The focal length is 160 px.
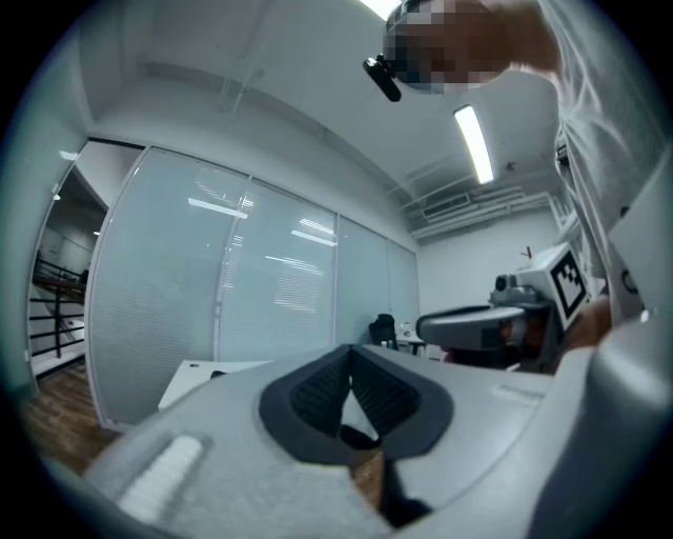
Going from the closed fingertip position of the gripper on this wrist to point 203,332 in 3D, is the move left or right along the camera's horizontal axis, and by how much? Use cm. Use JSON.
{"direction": "left", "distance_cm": 124.5}

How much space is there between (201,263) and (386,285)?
2.67 m

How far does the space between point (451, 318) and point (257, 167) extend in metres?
2.31

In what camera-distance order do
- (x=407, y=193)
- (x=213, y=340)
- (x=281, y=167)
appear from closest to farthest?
(x=213, y=340)
(x=281, y=167)
(x=407, y=193)

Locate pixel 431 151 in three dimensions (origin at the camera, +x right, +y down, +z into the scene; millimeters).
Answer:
(1587, -2035, 2145)

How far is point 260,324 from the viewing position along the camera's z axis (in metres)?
1.45

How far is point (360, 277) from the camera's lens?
239.7 cm

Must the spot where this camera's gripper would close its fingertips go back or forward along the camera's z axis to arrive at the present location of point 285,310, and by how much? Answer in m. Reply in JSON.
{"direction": "forward", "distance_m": 1.531}

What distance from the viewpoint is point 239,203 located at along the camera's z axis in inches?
58.97

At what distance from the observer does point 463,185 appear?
8.612ft

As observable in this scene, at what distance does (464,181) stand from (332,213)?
2832 mm

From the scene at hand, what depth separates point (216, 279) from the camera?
1.28m

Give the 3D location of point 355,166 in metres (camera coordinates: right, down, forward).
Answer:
(0.328, -2.082, 2.911)

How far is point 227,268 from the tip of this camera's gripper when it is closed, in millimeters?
1665

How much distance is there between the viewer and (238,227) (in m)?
1.47

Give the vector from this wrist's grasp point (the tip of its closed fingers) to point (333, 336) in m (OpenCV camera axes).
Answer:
(-0.085, 0.810, 1.809)

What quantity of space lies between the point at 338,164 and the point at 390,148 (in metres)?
0.97

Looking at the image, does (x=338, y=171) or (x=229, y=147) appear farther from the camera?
(x=338, y=171)

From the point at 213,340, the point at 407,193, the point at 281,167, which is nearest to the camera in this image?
the point at 213,340

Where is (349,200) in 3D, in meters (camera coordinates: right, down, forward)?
(0.167, -1.166, 2.587)

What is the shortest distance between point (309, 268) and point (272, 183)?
1.18 meters

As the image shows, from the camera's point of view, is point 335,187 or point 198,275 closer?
point 198,275

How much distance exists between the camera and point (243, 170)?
1535mm

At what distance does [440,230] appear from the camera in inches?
130.74

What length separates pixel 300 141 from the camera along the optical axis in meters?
2.12

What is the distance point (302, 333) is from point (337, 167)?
269.7 cm
